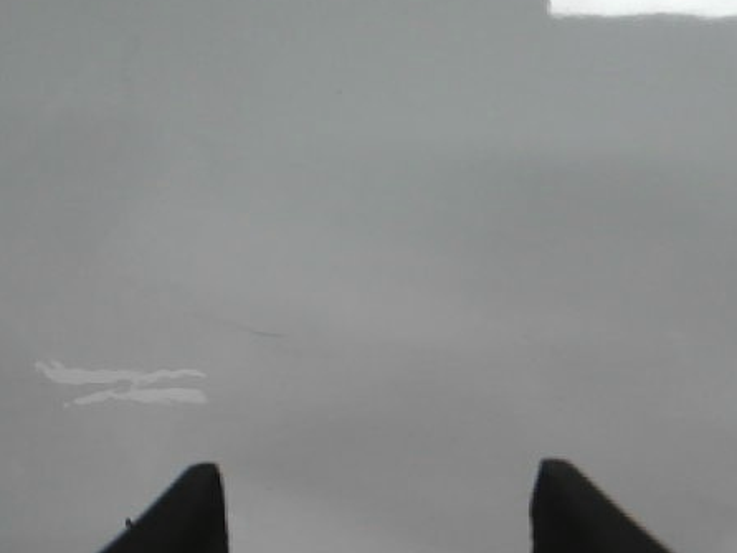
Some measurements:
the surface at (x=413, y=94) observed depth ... 24.6 cm
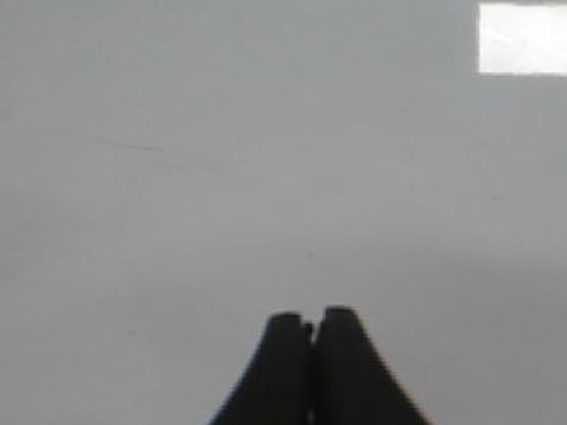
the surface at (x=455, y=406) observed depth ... 18.9 cm
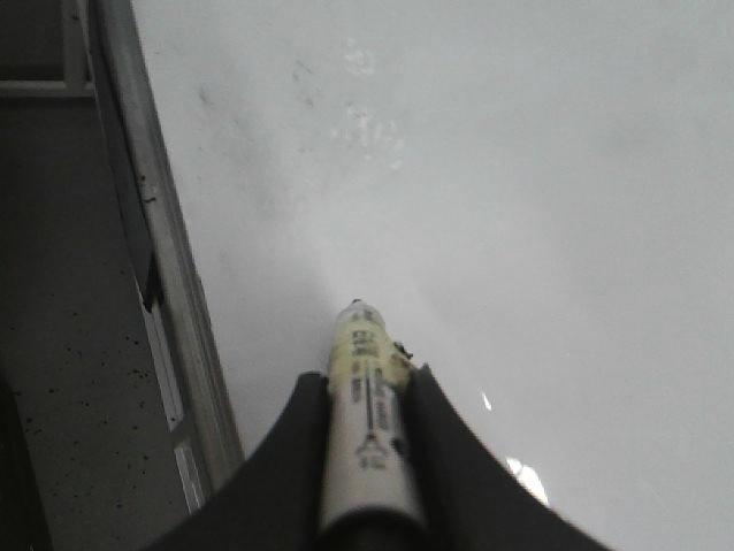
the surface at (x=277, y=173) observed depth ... 28.8 cm
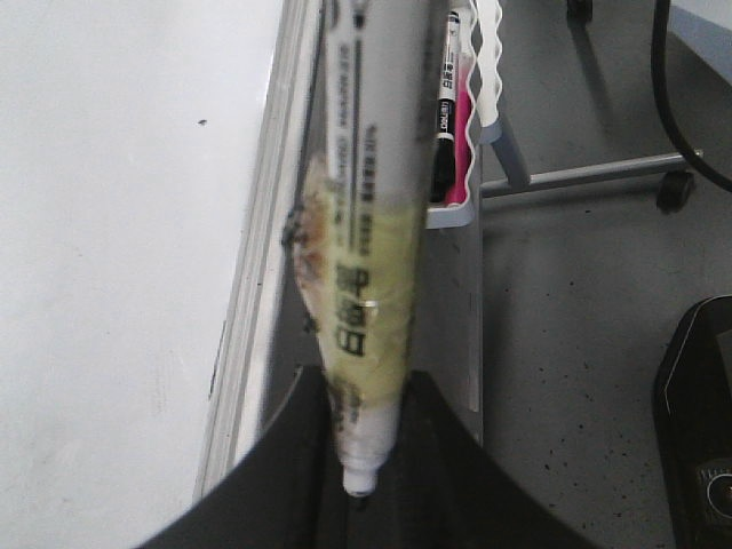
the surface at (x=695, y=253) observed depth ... 96.4 cm
